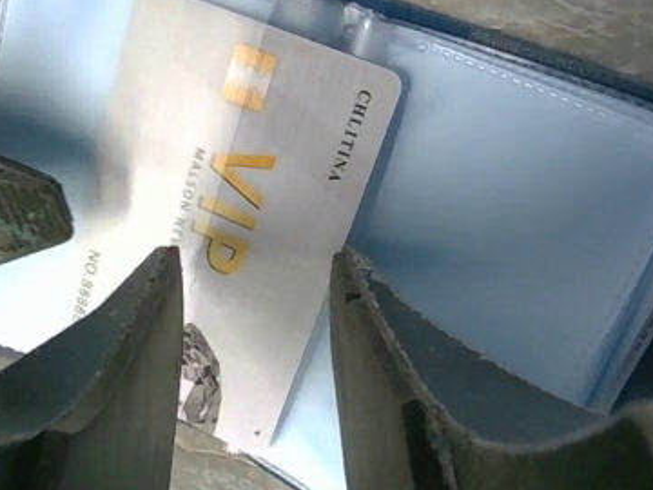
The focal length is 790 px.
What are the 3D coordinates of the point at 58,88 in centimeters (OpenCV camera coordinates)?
(-5.5, -3.2, 15.5)

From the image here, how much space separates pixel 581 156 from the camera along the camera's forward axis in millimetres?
129

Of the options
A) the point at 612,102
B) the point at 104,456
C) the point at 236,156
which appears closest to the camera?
the point at 104,456

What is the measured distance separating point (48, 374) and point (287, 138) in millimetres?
73

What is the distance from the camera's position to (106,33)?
0.492 feet

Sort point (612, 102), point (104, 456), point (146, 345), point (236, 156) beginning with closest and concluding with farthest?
point (104, 456), point (146, 345), point (612, 102), point (236, 156)

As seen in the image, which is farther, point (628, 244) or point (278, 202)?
point (278, 202)

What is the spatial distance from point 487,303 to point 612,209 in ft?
0.087

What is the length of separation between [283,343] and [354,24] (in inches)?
2.49

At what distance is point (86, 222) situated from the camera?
16.3cm

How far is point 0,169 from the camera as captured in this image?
0.138 m

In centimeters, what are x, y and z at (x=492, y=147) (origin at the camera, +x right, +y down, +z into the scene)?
(2.8, -1.7, 13.5)

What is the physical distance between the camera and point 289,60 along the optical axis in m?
0.142

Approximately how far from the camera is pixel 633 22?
127 millimetres

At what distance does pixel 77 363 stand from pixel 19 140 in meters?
0.087

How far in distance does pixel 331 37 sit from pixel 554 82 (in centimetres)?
4.0

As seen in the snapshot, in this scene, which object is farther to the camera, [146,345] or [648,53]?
[648,53]

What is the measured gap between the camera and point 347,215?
0.147 meters

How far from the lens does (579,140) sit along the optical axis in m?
0.129

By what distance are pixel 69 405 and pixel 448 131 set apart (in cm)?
8.4

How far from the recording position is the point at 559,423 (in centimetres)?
7.4

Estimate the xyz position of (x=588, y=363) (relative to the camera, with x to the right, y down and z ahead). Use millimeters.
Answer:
(43, 19, 136)

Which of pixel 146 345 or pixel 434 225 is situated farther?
pixel 434 225
